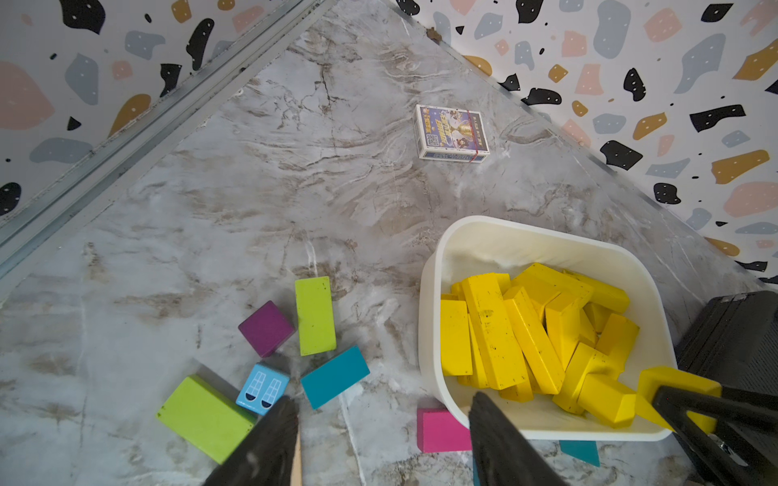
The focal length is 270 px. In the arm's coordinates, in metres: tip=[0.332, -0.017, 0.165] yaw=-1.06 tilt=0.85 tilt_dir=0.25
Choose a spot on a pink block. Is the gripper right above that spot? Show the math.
Pink block: pixel (441, 434)
Where the gripper would land: (338, 380)
Offset right in the image ≈ 0.090 m
Offset up in the image ≈ -0.041 m
Image right, in the arm's axes = (cos(yaw), sin(yaw)) = (cos(-1.06), sin(-1.06)) = (0.489, -0.872)
Image up, in the arm's axes = (-sin(yaw), cos(yaw)) = (0.872, 0.489)
Move = offset right × image right + offset up × image up = 0.090 × (0.489, -0.872) + (-0.041) × (0.872, 0.489) = (0.008, -0.099) m
New position = tip + move = (0.332, -0.017) + (0.008, -0.099) = (0.340, -0.116) m
Length of the move = √(0.008² + (-0.099)²) = 0.099 m
Lined up (within 0.02 m)? 0.099 ≥ 0.02, so no
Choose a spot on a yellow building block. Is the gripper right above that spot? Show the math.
Yellow building block: pixel (531, 335)
Where the gripper would land: (338, 380)
Offset right in the image ≈ 0.161 m
Offset up in the image ≈ 0.032 m
Image right, in the arm's axes = (cos(yaw), sin(yaw)) = (cos(-1.06), sin(-1.06)) = (0.489, -0.872)
Image up, in the arm's axes = (-sin(yaw), cos(yaw)) = (0.872, 0.489)
Move = offset right × image right + offset up × image up = 0.161 × (0.489, -0.872) + 0.032 × (0.872, 0.489) = (0.107, -0.125) m
New position = tip + move = (0.332, -0.017) + (0.107, -0.125) = (0.439, -0.142) m
Length of the move = √(0.107² + (-0.125)²) = 0.165 m
Lined up (within 0.02 m)? 0.165 ≥ 0.02, so no
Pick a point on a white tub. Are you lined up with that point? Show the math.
White tub: pixel (482, 245)
Where the gripper would land: (338, 380)
Offset right in the image ≈ 0.137 m
Offset up in the image ≈ 0.114 m
Image right, in the arm's axes = (cos(yaw), sin(yaw)) = (cos(-1.06), sin(-1.06)) = (0.489, -0.872)
Image up, in the arm's axes = (-sin(yaw), cos(yaw)) = (0.872, 0.489)
Move = offset right × image right + offset up × image up = 0.137 × (0.489, -0.872) + 0.114 × (0.872, 0.489) = (0.166, -0.064) m
New position = tip + move = (0.332, -0.017) + (0.166, -0.064) = (0.498, -0.081) m
Length of the move = √(0.166² + (-0.064)²) = 0.178 m
Lined up (within 0.02 m)? 0.178 ≥ 0.02, so no
